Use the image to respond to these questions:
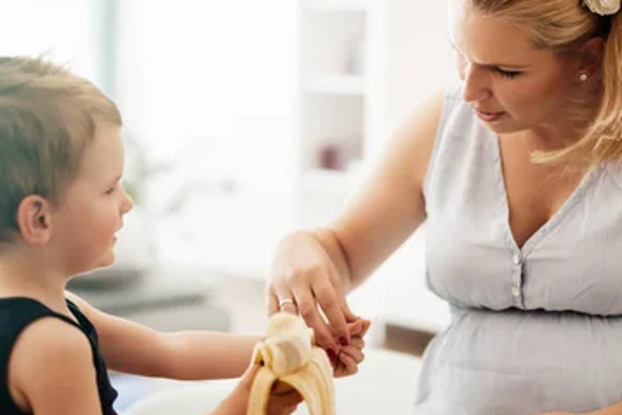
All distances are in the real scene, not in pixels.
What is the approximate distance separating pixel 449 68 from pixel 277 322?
336 centimetres

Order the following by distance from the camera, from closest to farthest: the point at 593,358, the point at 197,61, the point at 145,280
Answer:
the point at 593,358 < the point at 145,280 < the point at 197,61

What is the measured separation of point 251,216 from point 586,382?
3.95 metres

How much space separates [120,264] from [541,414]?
173 cm

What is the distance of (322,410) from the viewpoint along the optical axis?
110cm

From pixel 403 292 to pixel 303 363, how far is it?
3.00 metres

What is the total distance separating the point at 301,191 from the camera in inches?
177

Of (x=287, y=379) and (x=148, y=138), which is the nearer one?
(x=287, y=379)

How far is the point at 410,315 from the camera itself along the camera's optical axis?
3.85 metres

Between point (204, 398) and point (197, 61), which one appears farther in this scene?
point (197, 61)

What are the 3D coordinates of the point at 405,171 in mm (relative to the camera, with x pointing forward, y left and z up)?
(1642, -136, 52)

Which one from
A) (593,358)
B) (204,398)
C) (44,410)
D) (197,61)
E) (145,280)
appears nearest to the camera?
(44,410)

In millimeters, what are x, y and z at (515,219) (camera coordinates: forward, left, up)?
(1513, -271, -16)

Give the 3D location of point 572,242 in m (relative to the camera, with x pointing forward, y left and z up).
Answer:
(1.44, -0.33, -0.04)

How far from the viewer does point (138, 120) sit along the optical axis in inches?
221

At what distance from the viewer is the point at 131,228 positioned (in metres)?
3.04

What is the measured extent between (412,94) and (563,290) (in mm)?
2891

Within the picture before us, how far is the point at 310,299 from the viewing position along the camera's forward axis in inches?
56.9

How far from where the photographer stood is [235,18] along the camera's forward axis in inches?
210

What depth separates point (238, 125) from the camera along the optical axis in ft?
17.5

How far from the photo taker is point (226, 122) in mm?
5385

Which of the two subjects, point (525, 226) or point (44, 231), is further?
point (525, 226)

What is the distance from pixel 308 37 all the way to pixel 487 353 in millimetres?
3132
